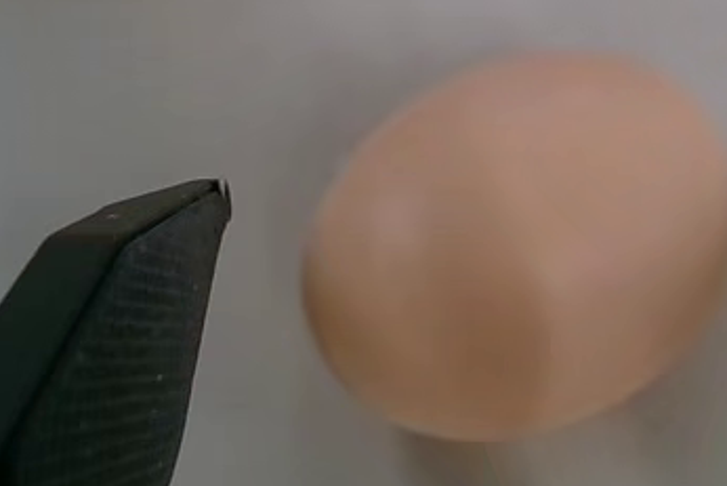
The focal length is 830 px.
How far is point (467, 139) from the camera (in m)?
0.095
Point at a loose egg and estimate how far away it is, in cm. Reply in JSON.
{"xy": [522, 247], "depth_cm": 9.1}
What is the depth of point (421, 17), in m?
0.143
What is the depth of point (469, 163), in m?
0.094
